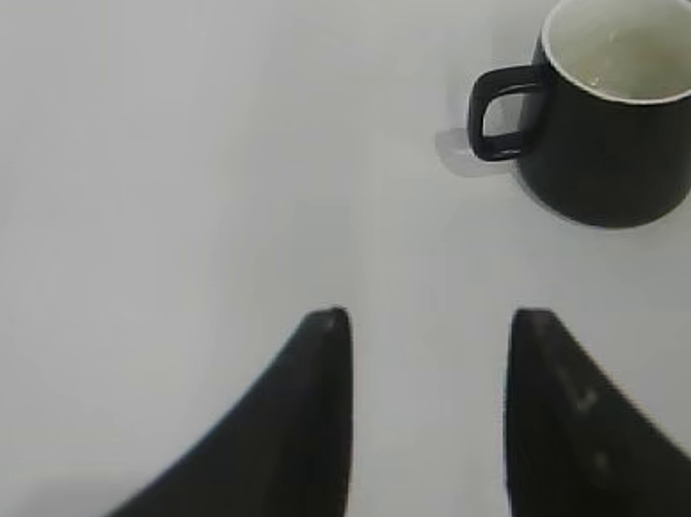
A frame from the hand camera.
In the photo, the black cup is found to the right of the gripper.
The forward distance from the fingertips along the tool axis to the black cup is 0.253 m.
